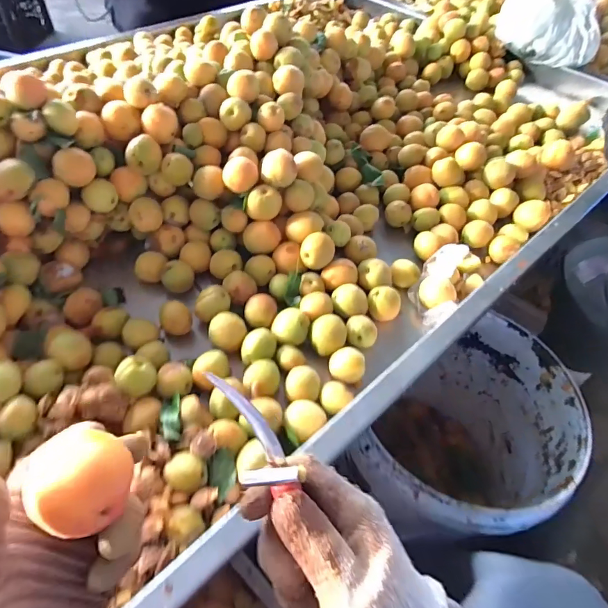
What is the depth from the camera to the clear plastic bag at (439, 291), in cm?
58.0
